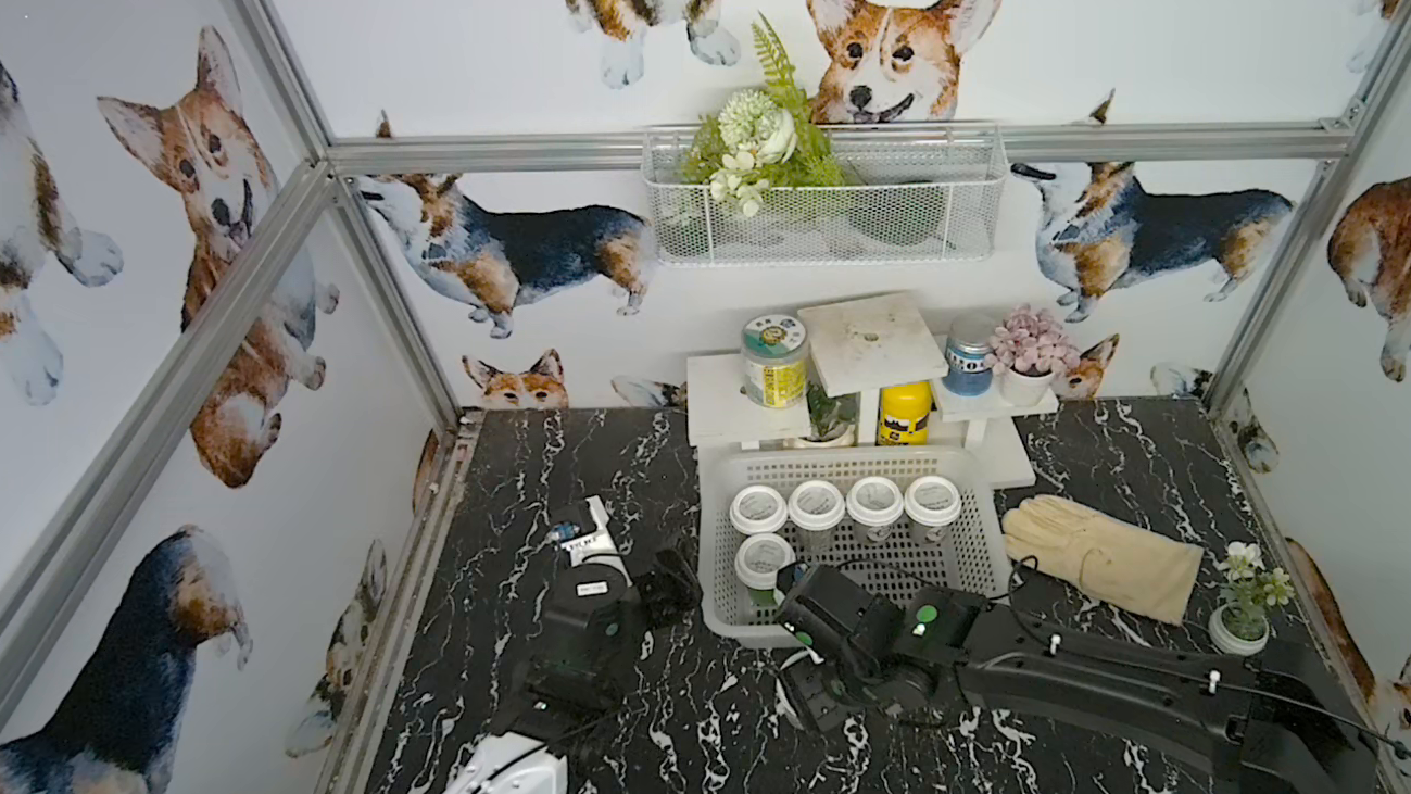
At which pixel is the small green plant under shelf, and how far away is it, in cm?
(829, 415), 112.4 cm
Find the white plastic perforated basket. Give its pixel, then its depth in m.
(975, 554), 0.987 m
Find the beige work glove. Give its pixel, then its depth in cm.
(1082, 541), 107.7 cm
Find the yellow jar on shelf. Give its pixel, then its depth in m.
(905, 413), 1.099 m
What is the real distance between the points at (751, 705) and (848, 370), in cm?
40.9
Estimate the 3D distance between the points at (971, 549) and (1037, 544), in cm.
12.1
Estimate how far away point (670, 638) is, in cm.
99.5
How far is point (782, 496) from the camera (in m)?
1.031
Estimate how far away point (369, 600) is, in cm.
105.5
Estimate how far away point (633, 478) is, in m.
1.161
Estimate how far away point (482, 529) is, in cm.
110.2
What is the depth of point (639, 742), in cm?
91.2
